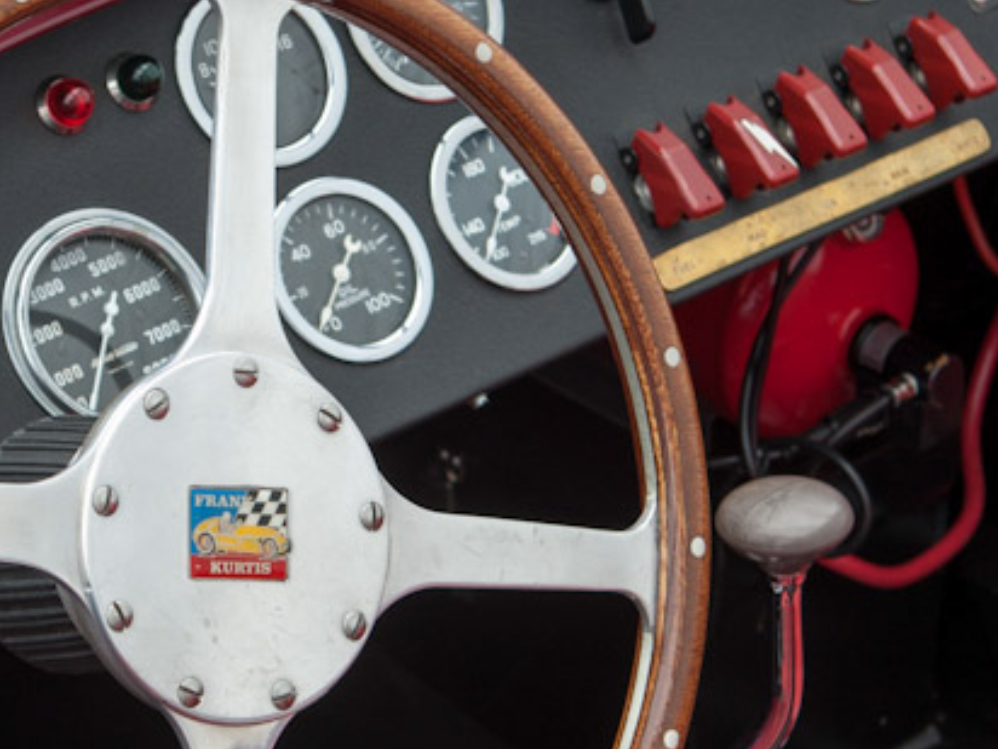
Prompt: Estimate how far from the lens the wooden steering wheel located at column 144, row 536 is.
Response: 1.08m.

Prompt: Say which is nearer to the lens: the point at column 570, row 401 or the brass data plate located at column 822, row 204.
Response: The brass data plate located at column 822, row 204.

Prompt: What's the distance to the black dashboard panel located at column 391, row 141 from the camera position?
Response: 1.33m.

Prompt: Estimate the distance between the camera and the point at column 190, row 692.
Response: 1.09m.

